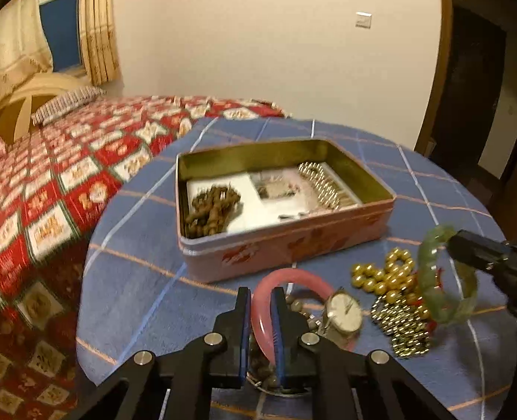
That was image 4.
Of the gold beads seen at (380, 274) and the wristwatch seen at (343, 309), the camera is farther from the gold beads.
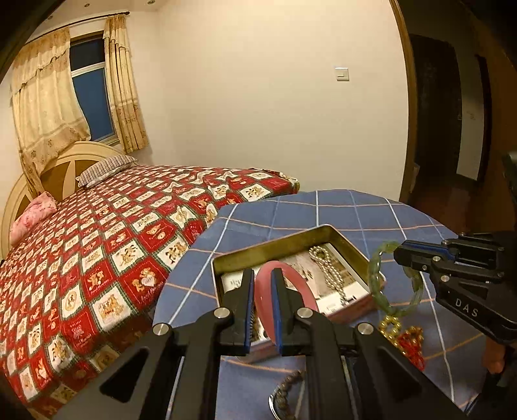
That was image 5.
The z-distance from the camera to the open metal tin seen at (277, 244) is 31.1 centimetres.
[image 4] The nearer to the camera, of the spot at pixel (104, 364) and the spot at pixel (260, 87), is the spot at pixel (104, 364).
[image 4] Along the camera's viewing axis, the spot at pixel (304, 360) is 6.5 centimetres out.
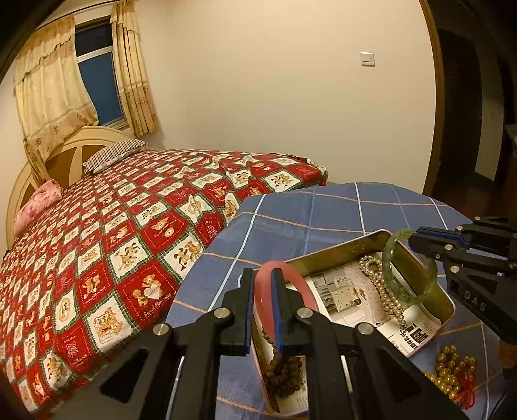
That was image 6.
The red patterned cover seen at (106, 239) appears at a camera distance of 35.9 centimetres.
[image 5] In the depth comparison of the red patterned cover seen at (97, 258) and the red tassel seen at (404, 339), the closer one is the red tassel.
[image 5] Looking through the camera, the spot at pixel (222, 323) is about 7.0 centimetres away.
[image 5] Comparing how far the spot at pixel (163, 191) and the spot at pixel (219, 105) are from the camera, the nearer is the spot at pixel (163, 191).
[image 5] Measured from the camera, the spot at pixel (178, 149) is 233.7 centimetres away.
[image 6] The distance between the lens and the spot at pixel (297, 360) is 14.3 centimetres.
